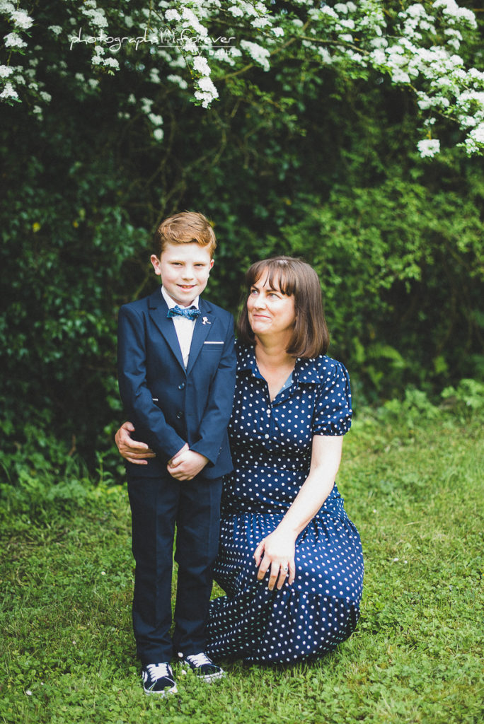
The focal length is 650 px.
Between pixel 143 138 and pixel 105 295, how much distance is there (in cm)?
117

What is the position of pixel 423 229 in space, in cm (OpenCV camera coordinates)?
(156, -114, 561)

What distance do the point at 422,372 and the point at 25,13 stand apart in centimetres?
470

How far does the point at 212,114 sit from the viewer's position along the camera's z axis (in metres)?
4.63

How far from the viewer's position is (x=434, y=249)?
5.94 m

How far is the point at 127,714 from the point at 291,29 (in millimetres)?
3059

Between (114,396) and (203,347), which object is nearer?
(203,347)

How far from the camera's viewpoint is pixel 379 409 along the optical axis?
5496mm

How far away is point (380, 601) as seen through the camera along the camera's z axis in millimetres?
2879

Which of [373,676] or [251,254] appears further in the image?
[251,254]

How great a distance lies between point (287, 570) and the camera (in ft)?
7.70

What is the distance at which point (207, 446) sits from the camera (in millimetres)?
2307

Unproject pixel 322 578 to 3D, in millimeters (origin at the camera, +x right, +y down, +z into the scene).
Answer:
(295, 797, 2393)

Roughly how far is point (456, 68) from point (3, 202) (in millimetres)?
2780

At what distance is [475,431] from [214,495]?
3.05 meters

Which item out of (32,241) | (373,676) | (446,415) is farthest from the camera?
(446,415)

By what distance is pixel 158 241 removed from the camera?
2.40 metres

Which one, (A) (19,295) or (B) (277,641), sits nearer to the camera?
(B) (277,641)

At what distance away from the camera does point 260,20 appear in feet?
8.76

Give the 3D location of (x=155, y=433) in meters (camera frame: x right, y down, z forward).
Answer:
(-0.30, 0.25, 2.25)

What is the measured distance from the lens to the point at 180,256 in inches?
91.9

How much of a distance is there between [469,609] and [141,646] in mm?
1382

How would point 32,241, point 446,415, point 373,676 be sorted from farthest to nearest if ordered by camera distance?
point 446,415
point 32,241
point 373,676
